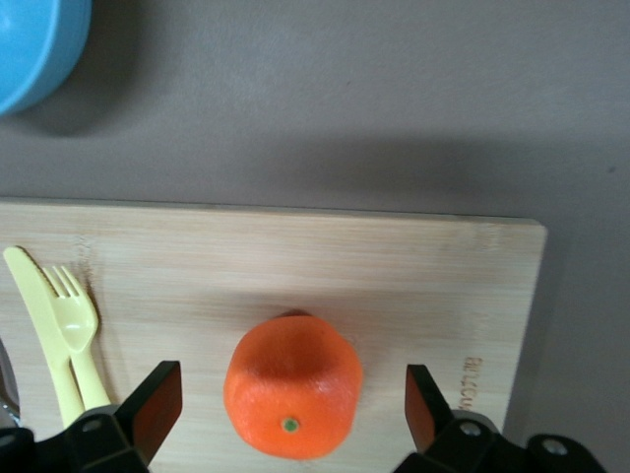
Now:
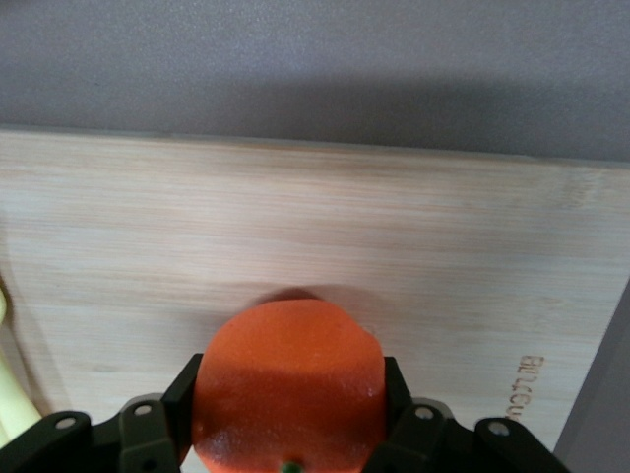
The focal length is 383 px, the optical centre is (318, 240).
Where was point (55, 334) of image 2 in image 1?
[128, 344]
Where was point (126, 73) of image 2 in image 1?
[188, 168]
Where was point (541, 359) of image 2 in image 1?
[479, 359]
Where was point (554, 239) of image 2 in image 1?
[475, 271]
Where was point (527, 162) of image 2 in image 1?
[450, 220]
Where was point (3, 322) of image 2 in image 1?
[94, 336]
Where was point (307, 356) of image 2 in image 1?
[304, 349]
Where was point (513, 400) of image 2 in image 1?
[463, 393]
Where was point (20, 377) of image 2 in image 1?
[100, 377]
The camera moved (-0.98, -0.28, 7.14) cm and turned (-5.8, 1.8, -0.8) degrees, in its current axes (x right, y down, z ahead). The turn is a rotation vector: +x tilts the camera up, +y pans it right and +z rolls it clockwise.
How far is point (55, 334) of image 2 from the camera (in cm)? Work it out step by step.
Same point in image 1: (128, 344)
Lens distortion: small
Corrected for the turn = (128, 344) rotated by (5.8, -1.8, 0.8) degrees = (116, 302)
Parallax in x = 116 - 55 = 61 px
Pixels from centre = 116 - 318 = -202 px
Depth = (focal length * move right - pixels from centre * move ahead) / parallax = (383 * (-0.98) - (-202) * 7.14) / 61 = (-375.34 - (-1442.28)) / 61 = 1066.94 / 61 = 17.5 cm
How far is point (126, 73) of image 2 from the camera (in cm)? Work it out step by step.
Same point in image 1: (188, 168)
Lens distortion: small
Corrected for the turn = (188, 168) rotated by (5.8, -1.8, 0.8) degrees = (172, 124)
Parallax in y = 124 - 73 = 51 px
Pixels from centre = 124 - 240 = -116 px
Depth = (focal length * move down - pixels from centre * move ahead) / parallax = (383 * (-0.28) - (-116) * 7.14) / 51 = (-107.24 - (-828.24)) / 51 = 721 / 51 = 14.1 cm
